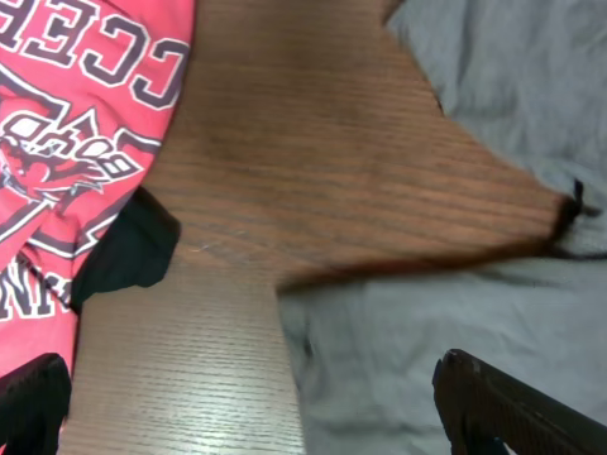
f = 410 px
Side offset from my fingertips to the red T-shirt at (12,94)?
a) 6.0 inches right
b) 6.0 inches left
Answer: b
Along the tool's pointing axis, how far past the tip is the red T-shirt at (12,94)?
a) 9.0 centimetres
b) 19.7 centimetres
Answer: b
